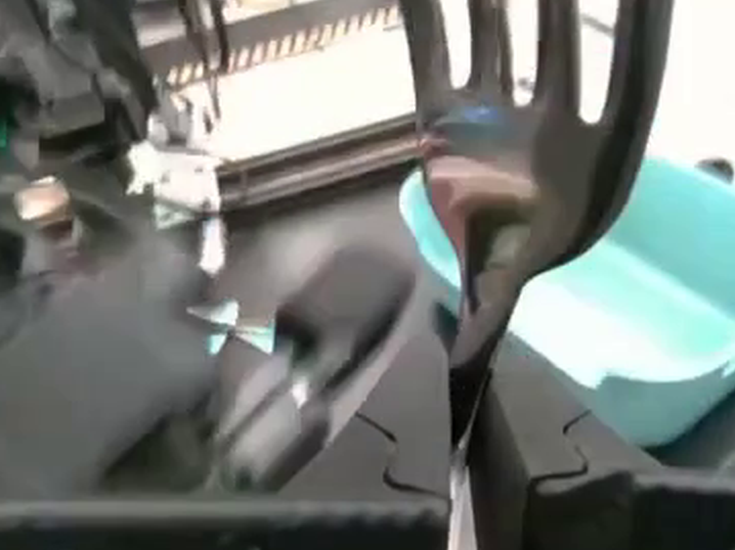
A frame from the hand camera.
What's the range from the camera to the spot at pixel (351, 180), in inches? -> 21.4 inches from the camera.
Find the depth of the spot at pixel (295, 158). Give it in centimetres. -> Around 55.3 centimetres.
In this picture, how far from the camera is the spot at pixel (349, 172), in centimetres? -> Approximately 54.0 centimetres.
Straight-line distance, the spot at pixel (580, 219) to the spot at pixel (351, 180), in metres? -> It's about 0.474 metres.
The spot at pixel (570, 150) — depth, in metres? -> It's about 0.077 metres away.
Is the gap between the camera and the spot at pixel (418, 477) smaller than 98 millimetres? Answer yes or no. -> yes
